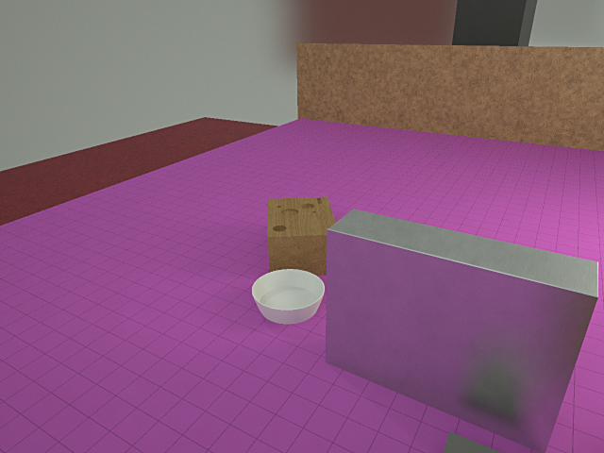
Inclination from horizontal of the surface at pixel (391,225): 0°
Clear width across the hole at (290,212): 3.2 centimetres
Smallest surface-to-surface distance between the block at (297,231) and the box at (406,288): 15.4 centimetres
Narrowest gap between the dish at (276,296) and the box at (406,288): 5.3 centimetres
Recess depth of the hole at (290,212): 0.4 centimetres
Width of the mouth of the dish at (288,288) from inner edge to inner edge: 10.6 centimetres
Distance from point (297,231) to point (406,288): 30.0 centimetres
